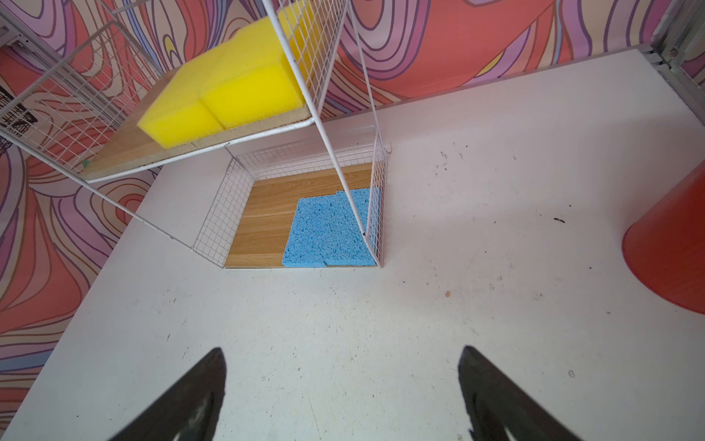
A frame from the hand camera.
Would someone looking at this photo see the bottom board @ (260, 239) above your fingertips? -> yes
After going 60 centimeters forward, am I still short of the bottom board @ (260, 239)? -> no
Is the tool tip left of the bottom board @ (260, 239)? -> no
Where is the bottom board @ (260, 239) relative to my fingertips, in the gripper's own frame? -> 13.8 centimeters to the left, then 14.9 centimeters down, then 33.4 centimeters forward
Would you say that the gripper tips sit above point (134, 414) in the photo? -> yes
